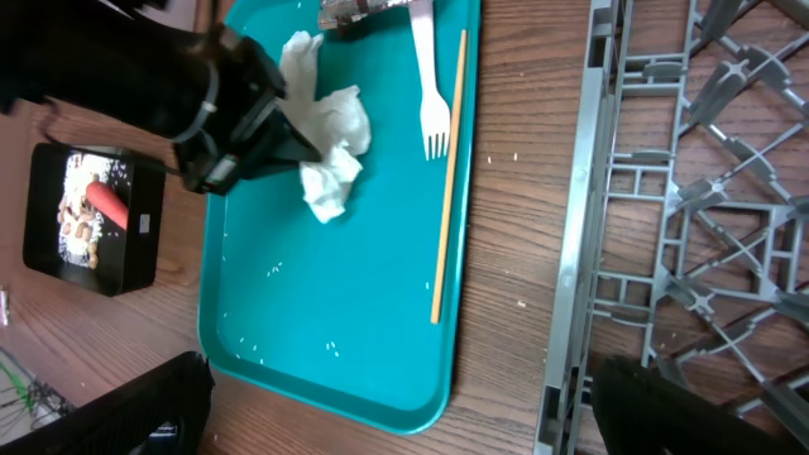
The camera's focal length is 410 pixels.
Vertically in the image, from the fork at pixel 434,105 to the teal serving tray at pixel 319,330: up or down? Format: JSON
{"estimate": "down"}

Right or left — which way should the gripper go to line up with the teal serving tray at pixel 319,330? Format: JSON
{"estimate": "left"}

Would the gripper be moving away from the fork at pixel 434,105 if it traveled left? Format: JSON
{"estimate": true}

